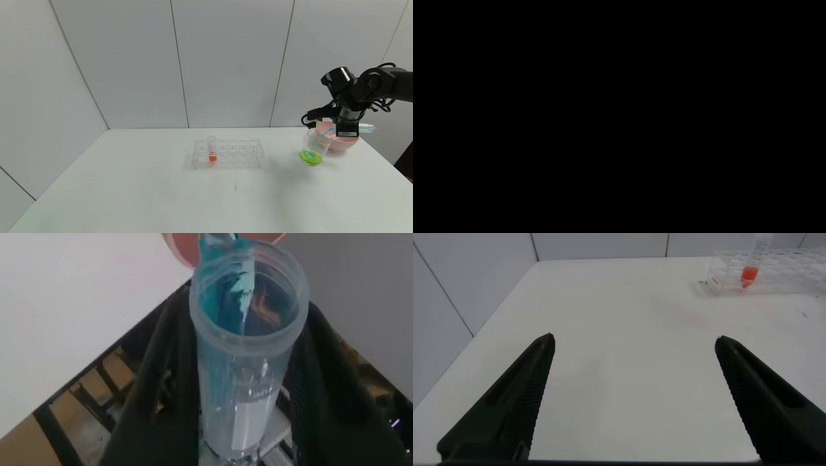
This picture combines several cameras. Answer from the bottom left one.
**Question:** how far away is the surface at x=21, y=257 from the camera in this shot
In inches, please. Tell me briefly.
**Answer:** 8.9 inches.

**Question:** Which object, the surface at x=40, y=447 or the surface at x=36, y=349, has more distance to the camera? Answer in a sentence.
**Answer:** The surface at x=40, y=447 is the farther one.

**Question:** Using depth, how far is the surface at x=36, y=349 from the surface at x=95, y=328? In inches, please. Answer in a sentence.
**Answer:** That's roughly 2.1 inches.

**Question:** Depth to the surface at x=332, y=295, please. In inches, please. Tell me briefly.
**Answer:** 23.5 inches.

